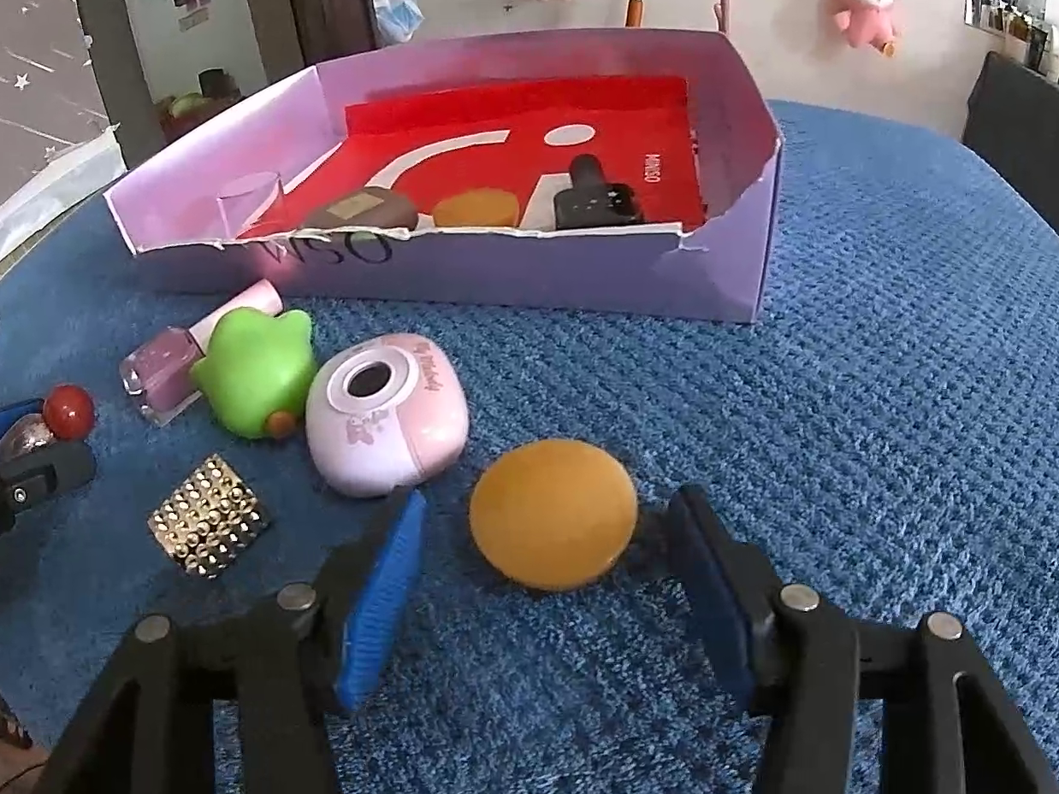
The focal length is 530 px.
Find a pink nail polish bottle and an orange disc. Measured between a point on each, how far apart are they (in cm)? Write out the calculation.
Pink nail polish bottle: pixel (156, 376), depth ≈ 16.0 cm
Orange disc: pixel (555, 508), depth ≈ 11.0 cm
Offset across the image ≈ 15.2 cm
Depth offset = 16.0 − 11.0 = 5.0 cm
Straight-line distance = √(offset across the image² + depth offset²) = √(15.2² + 5.0²) = 16.0 cm
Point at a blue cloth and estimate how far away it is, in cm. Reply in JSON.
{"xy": [940, 419], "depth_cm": 13.3}
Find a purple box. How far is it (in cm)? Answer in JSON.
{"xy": [707, 273], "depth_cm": 16.0}
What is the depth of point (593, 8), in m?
1.079
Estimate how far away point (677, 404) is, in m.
0.151
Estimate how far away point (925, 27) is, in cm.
86.4
